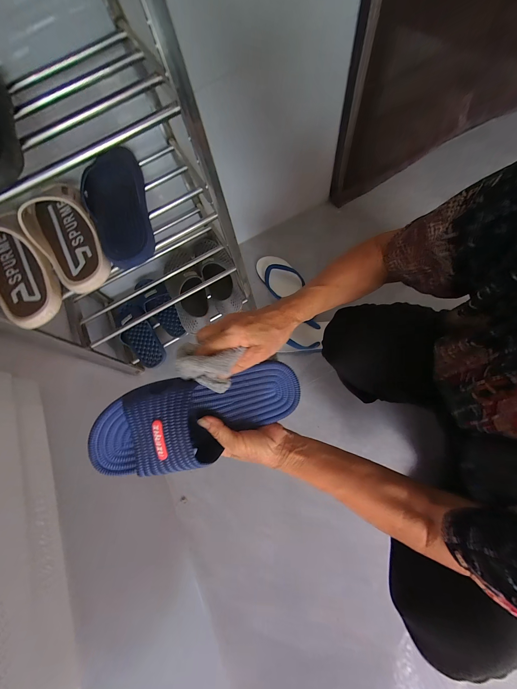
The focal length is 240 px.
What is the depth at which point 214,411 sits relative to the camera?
1.039 ft

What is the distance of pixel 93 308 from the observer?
62.8 cm

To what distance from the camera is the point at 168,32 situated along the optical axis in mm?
221

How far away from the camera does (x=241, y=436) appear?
0.299 meters

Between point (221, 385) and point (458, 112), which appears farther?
point (458, 112)

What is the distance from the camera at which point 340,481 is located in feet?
0.956

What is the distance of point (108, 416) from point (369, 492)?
322 mm

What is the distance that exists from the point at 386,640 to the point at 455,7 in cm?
143.0

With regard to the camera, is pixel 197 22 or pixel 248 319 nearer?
pixel 248 319

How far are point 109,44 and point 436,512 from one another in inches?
27.90

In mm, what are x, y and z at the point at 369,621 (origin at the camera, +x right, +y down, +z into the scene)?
(222, 555, 487)

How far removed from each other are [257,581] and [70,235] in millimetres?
780

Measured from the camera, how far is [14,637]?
230 millimetres

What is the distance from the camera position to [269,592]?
522 mm

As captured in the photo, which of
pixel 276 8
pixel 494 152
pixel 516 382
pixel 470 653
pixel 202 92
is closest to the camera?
pixel 516 382

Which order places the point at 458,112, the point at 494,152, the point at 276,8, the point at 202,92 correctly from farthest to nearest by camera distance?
the point at 494,152, the point at 458,112, the point at 202,92, the point at 276,8

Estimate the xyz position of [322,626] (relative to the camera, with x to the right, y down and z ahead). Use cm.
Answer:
(13.1, 57.5, 49.5)

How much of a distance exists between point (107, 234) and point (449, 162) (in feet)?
4.028

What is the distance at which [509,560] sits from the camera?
7.22 inches

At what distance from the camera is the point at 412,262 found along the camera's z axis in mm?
282

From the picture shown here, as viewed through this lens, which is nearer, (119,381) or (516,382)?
(516,382)

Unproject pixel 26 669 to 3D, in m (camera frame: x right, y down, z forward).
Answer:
(-0.219, 0.307, 0.230)

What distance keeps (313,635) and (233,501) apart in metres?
0.287
